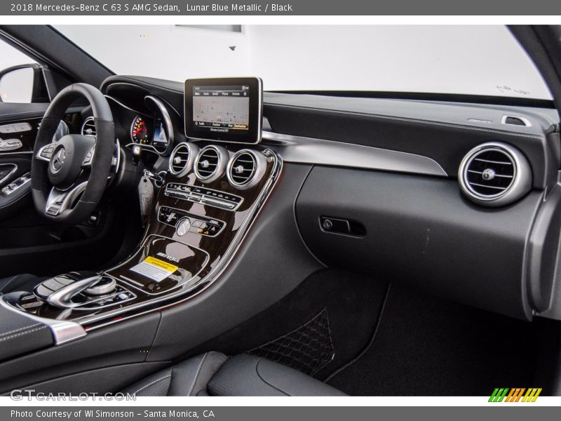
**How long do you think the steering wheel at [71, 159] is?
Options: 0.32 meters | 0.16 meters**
0.32 meters

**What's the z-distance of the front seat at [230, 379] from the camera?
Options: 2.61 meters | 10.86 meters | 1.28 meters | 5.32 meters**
1.28 meters

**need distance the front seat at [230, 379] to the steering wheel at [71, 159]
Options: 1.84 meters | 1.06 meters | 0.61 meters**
0.61 meters

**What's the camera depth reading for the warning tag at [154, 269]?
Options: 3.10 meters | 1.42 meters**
1.42 meters

